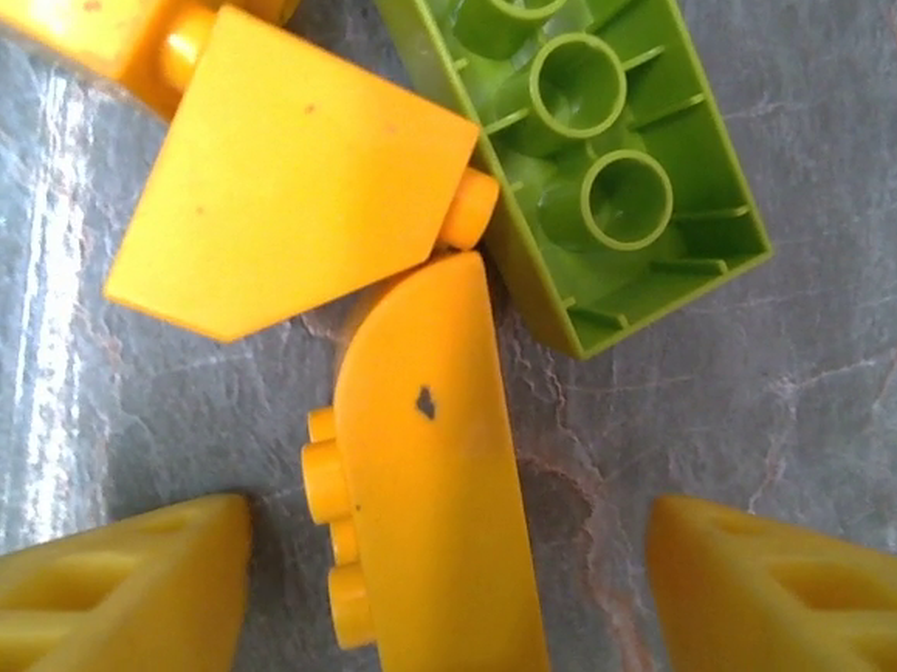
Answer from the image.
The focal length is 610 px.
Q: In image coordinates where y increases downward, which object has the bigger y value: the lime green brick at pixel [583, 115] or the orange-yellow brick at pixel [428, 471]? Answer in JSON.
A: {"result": "the orange-yellow brick"}
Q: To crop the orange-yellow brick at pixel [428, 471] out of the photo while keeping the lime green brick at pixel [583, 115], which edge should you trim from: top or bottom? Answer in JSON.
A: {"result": "bottom"}
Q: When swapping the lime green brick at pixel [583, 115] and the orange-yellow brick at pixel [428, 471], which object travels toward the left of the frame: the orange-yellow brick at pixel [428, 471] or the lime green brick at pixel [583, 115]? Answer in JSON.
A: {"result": "the lime green brick"}
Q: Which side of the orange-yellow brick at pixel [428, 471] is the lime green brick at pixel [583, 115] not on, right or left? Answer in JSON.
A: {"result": "left"}
